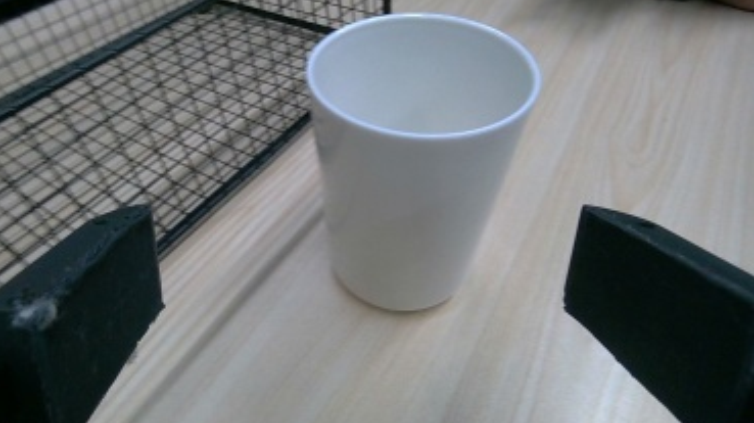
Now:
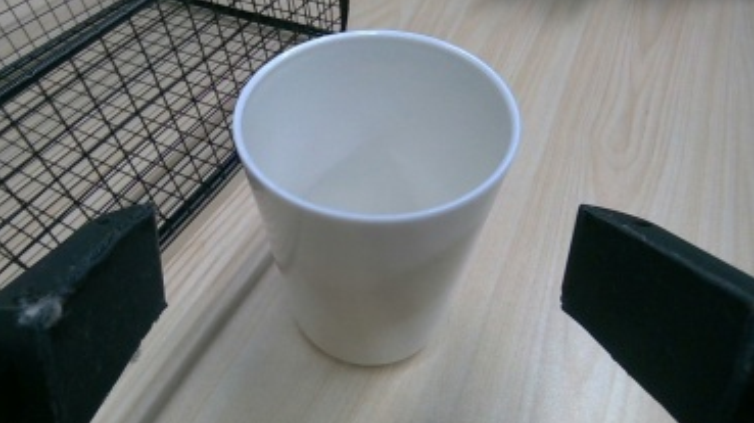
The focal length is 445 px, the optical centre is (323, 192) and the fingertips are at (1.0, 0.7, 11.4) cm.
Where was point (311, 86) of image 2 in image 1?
[361, 58]
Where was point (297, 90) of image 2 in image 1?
[348, 60]
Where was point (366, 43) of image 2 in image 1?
[411, 24]
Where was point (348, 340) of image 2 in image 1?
[382, 278]
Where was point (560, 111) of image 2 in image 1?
[582, 115]
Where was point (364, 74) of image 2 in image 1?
[408, 52]
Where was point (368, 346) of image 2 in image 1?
[398, 291]
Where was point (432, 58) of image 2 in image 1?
[467, 37]
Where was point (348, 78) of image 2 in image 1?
[393, 54]
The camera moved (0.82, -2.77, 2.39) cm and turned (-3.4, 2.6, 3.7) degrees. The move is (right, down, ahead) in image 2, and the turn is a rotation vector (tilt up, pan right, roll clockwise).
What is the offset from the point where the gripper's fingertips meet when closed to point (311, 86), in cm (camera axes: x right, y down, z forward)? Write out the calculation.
Match in image 1: (361, 58)
Lens distortion: small
Without the rotation = (361, 58) rotated by (3.4, -2.6, -3.7) degrees = (332, 27)
Shift in y = 27 - 86 = -59 px
Pixels from centre = 27 - 192 = -165 px
Depth = (focal length * move down - pixels from centre * move ahead) / shift = (445 * (-2.77) - (-165) * 2.39) / (-59) = (-1232.65 - (-394.35)) / (-59) = -838.3 / (-59) = 14.2 cm
Right of the camera = (x - centre x) * depth / focal length = (311 - 323) * 14.2 / 445 = -0.4 cm
Down from the camera = (y - centre y) * depth / focal length = (86 - 192) * 14.2 / 445 = -3.4 cm
Offset = (right, down, depth) - fingertips = (-0.4, -3.4, 14.2) - (1.0, 0.7, 11.4) = (-1.4, -4.1, 2.8) cm
Between the fingers? no
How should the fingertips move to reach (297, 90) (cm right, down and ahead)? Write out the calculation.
Match in image 1: (348, 60)
Lens distortion: small
Without the rotation = (348, 60) rotated by (3.4, -2.6, -3.7) degrees = (318, 30)
Shift in y = 30 - 90 = -60 px
Pixels from centre = 30 - 192 = -162 px
Depth = (focal length * move down - pixels from centre * move ahead) / shift = (445 * (-2.77) - (-162) * 2.39) / (-60) = (-1232.65 - (-387.18)) / (-60) = -845.47 / (-60) = 14.1 cm
Right of the camera = (x - centre x) * depth / focal length = (297 - 323) * 14.1 / 445 = -0.8 cm
Down from the camera = (y - centre y) * depth / focal length = (90 - 192) * 14.1 / 445 = -3.2 cm
Offset = (right, down, depth) - fingertips = (-0.8, -3.2, 14.1) - (1.0, 0.7, 11.4) = (-1.8, -3.9, 2.7) cm
Between the fingers? no
